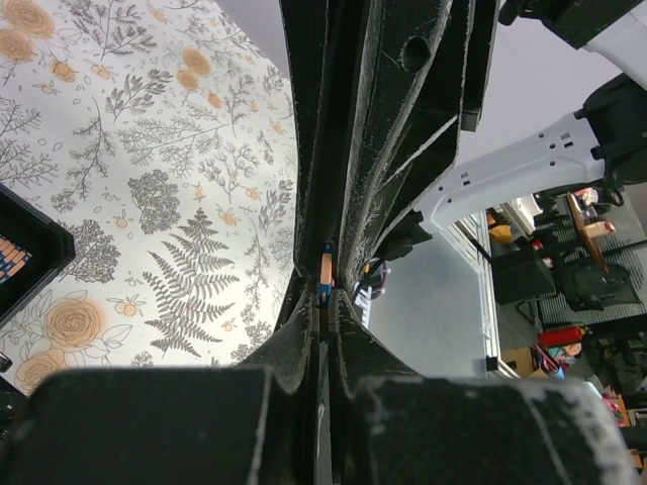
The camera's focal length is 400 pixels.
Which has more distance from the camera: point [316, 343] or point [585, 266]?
Point [585, 266]
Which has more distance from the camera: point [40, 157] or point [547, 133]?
Point [547, 133]
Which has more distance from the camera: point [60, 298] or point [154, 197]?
Point [154, 197]
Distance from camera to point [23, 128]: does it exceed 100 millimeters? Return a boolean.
True
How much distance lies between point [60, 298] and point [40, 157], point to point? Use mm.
123 millimeters
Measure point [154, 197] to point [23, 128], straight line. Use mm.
116 millimeters
